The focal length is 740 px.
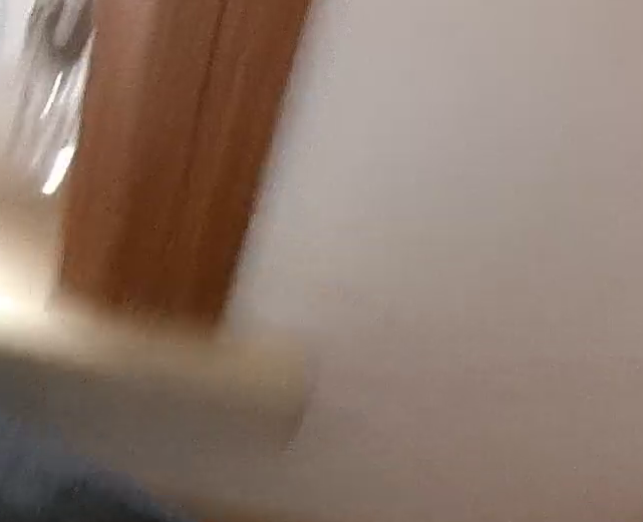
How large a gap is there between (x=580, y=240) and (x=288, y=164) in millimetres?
131

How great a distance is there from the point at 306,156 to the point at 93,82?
87 mm

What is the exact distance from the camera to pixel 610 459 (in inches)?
14.47

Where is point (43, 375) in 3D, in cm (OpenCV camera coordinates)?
(-11.0, 4.4, 27.9)

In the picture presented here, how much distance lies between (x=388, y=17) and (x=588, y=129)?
9.4 cm

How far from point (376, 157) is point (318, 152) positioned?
0.075ft

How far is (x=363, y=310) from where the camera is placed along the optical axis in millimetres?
315

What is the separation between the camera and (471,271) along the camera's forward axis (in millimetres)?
313

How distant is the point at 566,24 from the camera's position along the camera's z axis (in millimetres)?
274

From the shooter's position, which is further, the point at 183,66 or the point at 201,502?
the point at 201,502

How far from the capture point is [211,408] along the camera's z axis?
29.2 centimetres

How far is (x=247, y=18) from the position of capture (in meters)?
0.256

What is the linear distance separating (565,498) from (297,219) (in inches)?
8.55

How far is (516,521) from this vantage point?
1.247ft

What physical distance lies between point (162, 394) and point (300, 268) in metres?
0.075

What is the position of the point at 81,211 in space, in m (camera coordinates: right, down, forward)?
(-0.095, -0.021, 0.288)

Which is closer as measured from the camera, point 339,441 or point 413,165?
point 413,165

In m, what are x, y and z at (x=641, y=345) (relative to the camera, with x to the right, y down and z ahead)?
(0.157, 0.036, 0.339)

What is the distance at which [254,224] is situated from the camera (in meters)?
0.292

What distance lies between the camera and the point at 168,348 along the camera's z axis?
0.285m

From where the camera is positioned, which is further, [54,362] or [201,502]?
[201,502]
